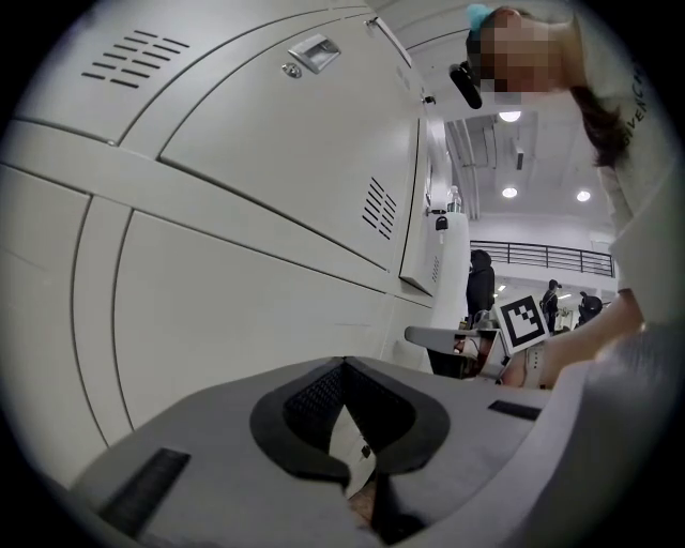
What's the depth of the spot at pixel [386, 170] in this frame in inches? Tell me briefly. 8.1 in, roughly.
Give a pixel on a door, and its distance along the optical axis in inches. [434, 252], 14.5 in
Next: depth of the spot at pixel [453, 153] minus depth of the spot at pixel [202, 238]. (in inches) Tell me briefly. Looks like 121.3 in.
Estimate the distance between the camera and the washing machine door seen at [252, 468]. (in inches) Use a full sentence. I'd need a view that shows the washing machine door, and this one doesn't.
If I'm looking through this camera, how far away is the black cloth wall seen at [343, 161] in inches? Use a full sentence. No black cloth wall in view, so I can't say.
